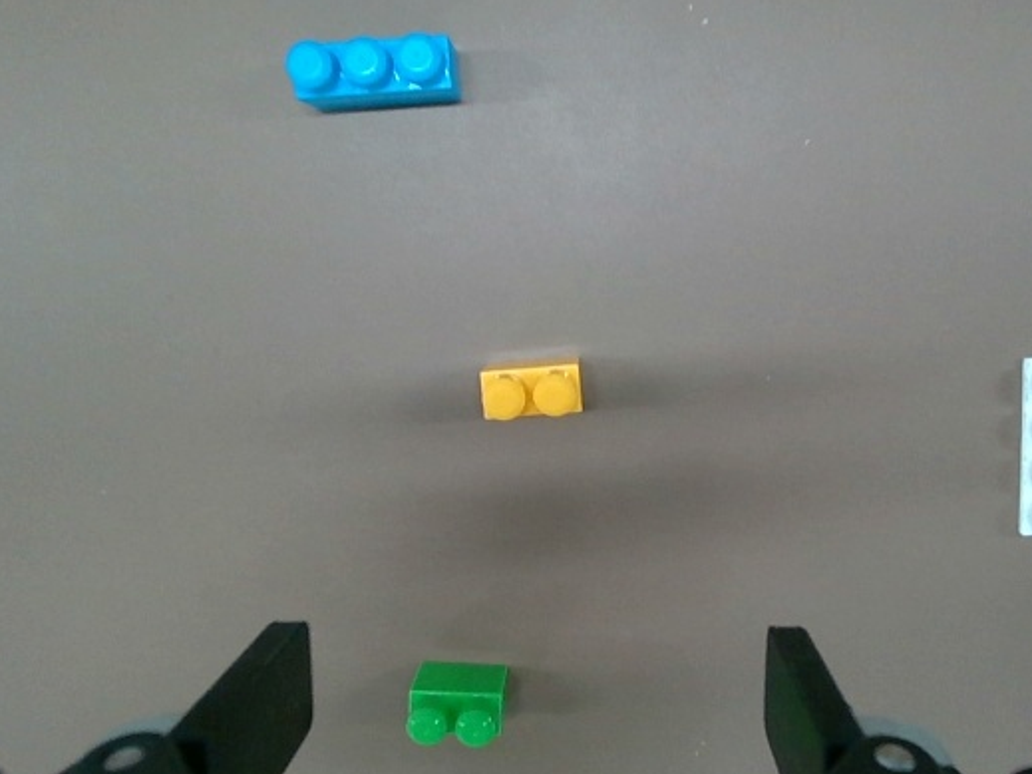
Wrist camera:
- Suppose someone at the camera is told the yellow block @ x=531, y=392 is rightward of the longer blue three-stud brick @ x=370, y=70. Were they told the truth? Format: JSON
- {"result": "yes"}
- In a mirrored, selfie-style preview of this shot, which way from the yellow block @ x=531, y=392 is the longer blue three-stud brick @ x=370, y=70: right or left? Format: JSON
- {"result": "right"}
